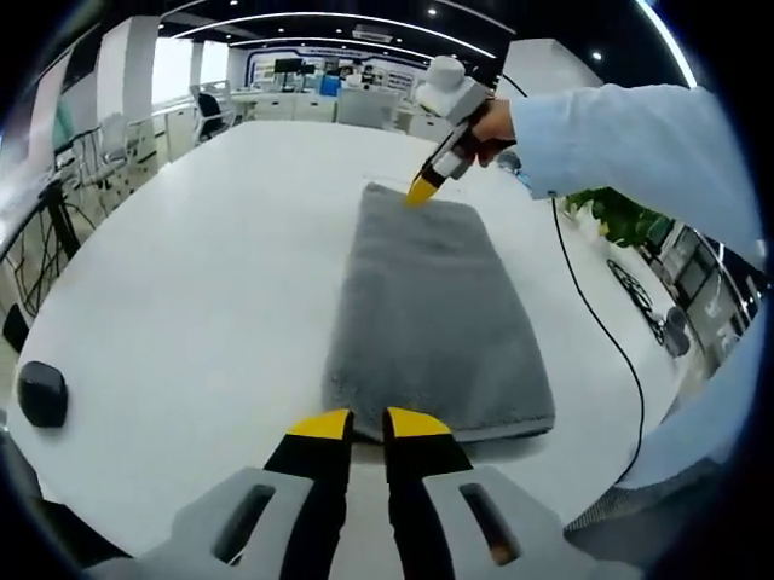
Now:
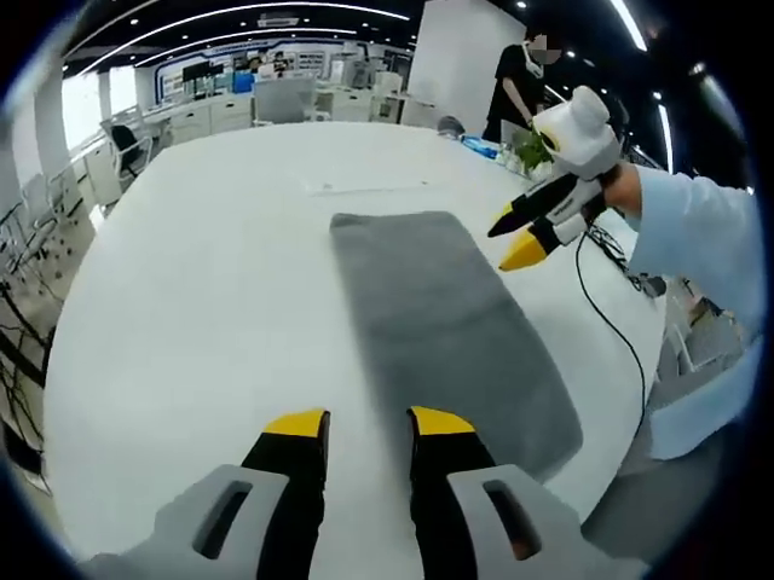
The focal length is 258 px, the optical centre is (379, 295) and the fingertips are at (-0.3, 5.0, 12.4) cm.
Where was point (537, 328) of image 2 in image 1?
[526, 306]
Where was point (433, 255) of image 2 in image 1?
[441, 227]
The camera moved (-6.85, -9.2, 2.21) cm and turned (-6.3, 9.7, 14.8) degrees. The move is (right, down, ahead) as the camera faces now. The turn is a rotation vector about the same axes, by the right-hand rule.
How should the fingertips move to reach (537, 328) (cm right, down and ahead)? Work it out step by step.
Match in image 1: (526, 306)
Lens distortion: too large to triangulate
Depth ≈ 27.4 cm
Right of the camera ≈ 19.6 cm
Down from the camera ≈ 4.1 cm
Offset = (right, down, depth) - fingertips = (19.6, 4.1, 27.4) - (-0.3, 5.0, 12.4) = (19.9, -0.9, 15.0) cm
Is that point where the fingertips would close? no
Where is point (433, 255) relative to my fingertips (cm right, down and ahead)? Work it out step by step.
Match in image 1: (441, 227)
Lens distortion: small
Corrected for the turn = (441, 227) rotated by (6.3, -9.7, -14.8) degrees = (375, 189)
Disparity in y = 189 - 255 = -66 px
Pixels from centre = 189 - 295 = -106 px
Depth = (focal length × move down - pixels from centre × move ahead) / disparity = (258 × (-9.2) - (-106) × 2.21) / (-66) = (-2373.6 - (-234.26)) / (-66) = -2139.34 / (-66) = 32.4 cm
Right of the camera = (x - centre x) × depth / focal length = (433 - 379) × 32.4 / 258 = 6.8 cm
Down from the camera = (y - centre y) × depth / focal length = (255 - 295) × 32.4 / 258 = -5.0 cm
Offset = (right, down, depth) - fingertips = (6.8, -5.0, 32.4) - (-0.3, 5.0, 12.4) = (7.1, -10.0, 20.0) cm
Is that point where the fingertips would close? no
